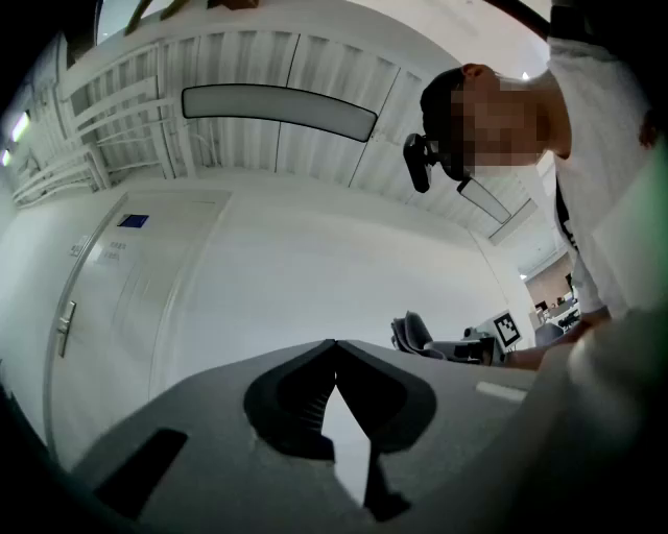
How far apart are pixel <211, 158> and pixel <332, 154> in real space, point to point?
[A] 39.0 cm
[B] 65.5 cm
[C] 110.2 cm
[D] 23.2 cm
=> [C]
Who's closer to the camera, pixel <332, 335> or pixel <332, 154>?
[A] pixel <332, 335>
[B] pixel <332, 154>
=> [A]
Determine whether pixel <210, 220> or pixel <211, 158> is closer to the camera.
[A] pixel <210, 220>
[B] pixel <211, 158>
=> [A]
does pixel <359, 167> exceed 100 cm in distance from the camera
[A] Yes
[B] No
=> [A]
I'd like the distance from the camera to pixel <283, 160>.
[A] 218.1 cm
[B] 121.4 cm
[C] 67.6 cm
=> [B]
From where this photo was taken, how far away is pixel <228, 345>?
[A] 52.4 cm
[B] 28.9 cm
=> [A]
